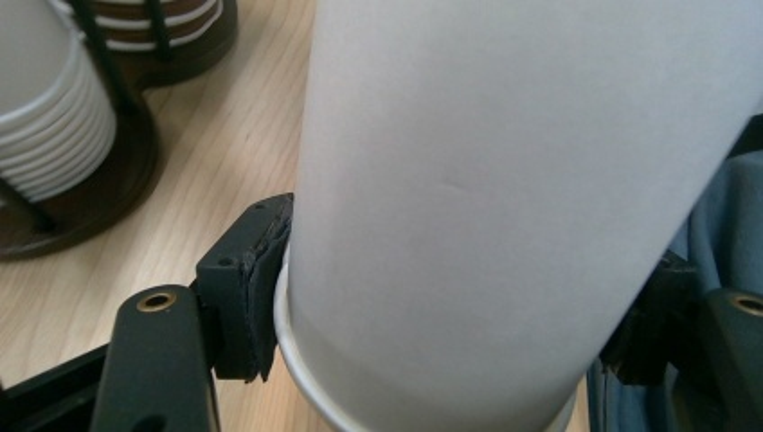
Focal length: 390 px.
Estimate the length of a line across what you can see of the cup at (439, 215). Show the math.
Actual span ≈ 5.7 cm
Opposite edges: (294, 215), (686, 215)
Apparent span = 686 − 294 = 392 px
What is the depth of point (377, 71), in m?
0.048
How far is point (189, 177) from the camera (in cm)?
19.1
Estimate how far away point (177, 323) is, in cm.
6.1
